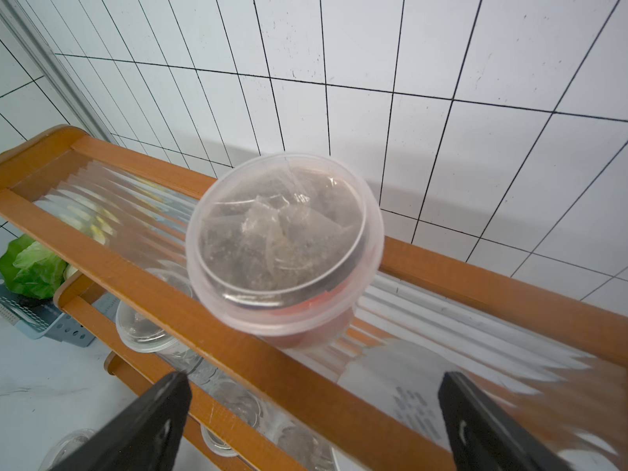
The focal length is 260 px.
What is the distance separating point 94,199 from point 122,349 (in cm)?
15.3

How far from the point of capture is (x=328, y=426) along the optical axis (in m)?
0.11

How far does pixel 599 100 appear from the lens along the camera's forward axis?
205mm

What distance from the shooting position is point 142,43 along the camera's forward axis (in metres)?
0.39

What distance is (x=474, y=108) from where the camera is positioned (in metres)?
0.25

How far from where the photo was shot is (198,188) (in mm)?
211

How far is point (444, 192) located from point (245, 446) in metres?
0.32

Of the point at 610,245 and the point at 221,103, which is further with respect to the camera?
the point at 221,103

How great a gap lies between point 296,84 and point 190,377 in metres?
0.34

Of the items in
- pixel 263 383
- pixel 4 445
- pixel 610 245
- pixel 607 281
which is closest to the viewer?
pixel 263 383

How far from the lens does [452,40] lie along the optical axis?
221 mm

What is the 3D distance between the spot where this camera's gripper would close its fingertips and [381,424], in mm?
37

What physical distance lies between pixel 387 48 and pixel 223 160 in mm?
344

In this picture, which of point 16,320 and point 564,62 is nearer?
point 564,62

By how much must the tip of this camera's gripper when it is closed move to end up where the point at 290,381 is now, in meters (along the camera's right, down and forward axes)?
(-0.011, 0.012, 0.026)

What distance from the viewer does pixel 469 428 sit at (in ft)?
0.27

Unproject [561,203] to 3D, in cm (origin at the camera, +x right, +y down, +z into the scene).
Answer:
(25.3, -3.1, 26.9)

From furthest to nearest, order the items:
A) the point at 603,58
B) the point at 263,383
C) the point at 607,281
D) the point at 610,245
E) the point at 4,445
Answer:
the point at 4,445
the point at 607,281
the point at 610,245
the point at 603,58
the point at 263,383

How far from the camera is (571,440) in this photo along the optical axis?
0.10 meters

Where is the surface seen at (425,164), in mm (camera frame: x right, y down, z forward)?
(132, -78, 311)

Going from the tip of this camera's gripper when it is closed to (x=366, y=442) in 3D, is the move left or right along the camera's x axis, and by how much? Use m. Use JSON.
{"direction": "right", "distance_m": 0.020}

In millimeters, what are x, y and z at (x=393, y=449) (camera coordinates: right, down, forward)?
(31, 79, 103)

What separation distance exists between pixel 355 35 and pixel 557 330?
0.871ft

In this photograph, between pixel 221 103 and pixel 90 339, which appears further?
pixel 90 339

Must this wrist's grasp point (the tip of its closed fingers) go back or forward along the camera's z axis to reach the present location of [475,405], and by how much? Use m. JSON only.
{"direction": "back", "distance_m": 0.017}

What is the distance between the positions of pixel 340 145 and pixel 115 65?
0.42 m

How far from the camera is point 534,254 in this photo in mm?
324
